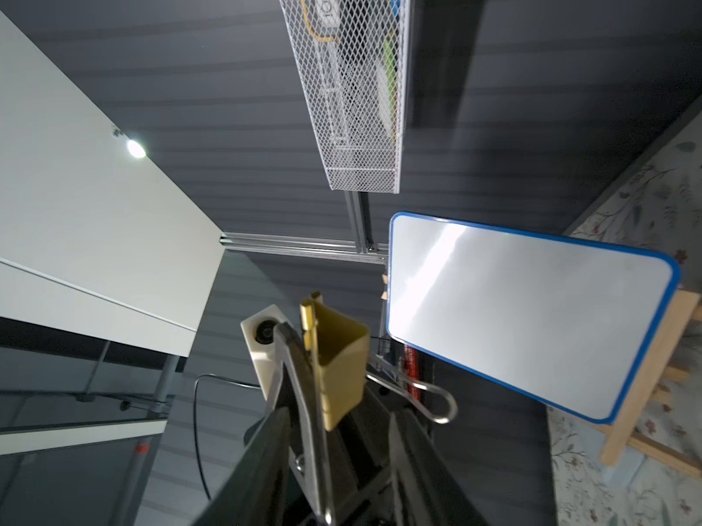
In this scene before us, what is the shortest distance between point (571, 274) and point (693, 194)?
0.638 ft

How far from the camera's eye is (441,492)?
0.062 meters

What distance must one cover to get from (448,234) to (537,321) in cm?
14.0

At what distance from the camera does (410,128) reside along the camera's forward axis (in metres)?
0.479

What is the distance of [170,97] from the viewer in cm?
50.1

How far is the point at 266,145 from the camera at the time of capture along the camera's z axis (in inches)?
22.13

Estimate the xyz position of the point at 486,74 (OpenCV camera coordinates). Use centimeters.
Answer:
(17.6, -22.9, 38.5)

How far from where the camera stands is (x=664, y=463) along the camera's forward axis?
357 mm

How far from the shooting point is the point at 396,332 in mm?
485

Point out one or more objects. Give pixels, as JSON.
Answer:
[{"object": "wire handle", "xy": [435, 403]}]

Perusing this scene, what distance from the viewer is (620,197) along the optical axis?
47.6 centimetres

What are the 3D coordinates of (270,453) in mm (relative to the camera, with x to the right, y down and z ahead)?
(-21, 45, 75)

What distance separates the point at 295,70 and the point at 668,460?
0.648 m

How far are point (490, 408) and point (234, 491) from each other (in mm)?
799

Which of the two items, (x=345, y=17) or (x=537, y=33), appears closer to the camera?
(x=345, y=17)

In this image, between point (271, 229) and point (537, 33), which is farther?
point (271, 229)

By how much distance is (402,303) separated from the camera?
459mm

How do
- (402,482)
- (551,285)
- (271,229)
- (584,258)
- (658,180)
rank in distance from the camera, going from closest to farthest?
(402,482), (584,258), (551,285), (658,180), (271,229)
